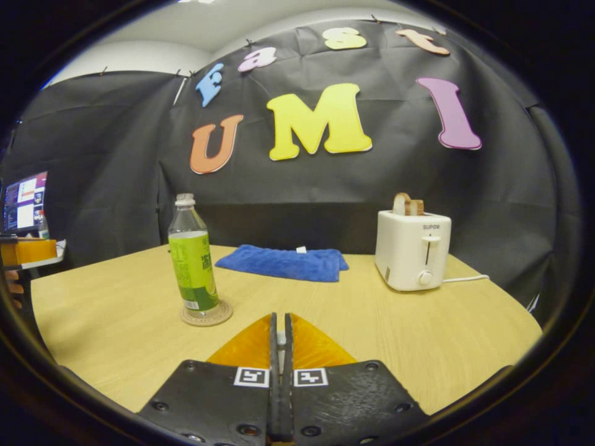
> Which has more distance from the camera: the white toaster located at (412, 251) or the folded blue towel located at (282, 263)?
The folded blue towel
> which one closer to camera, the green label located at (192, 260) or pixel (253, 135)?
The green label located at (192, 260)
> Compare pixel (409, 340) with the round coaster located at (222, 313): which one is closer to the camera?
Pixel (409, 340)
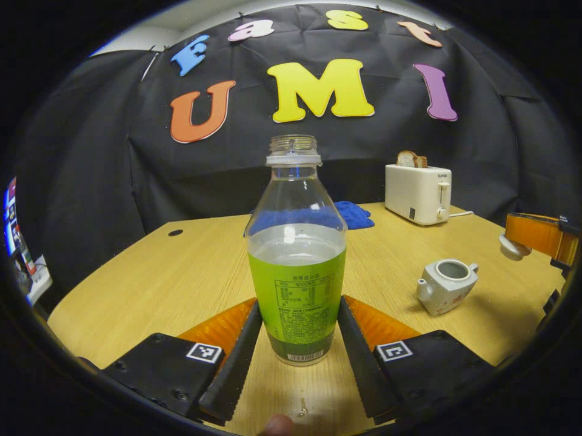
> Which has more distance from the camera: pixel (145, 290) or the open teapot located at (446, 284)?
Pixel (145, 290)
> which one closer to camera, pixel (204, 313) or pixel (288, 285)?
Pixel (288, 285)
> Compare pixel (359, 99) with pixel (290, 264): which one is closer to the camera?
Pixel (290, 264)
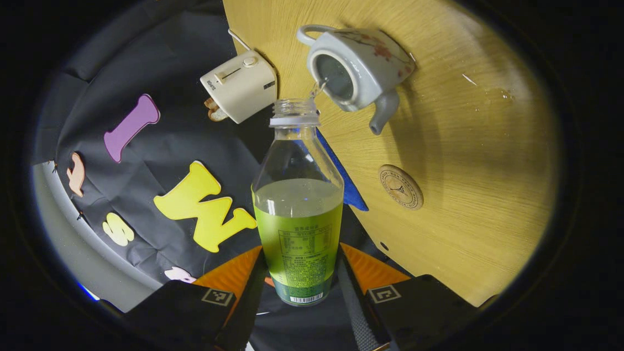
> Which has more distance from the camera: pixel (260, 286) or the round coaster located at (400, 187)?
The round coaster located at (400, 187)
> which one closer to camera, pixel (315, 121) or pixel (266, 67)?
Pixel (315, 121)
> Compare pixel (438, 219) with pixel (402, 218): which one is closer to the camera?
Pixel (438, 219)
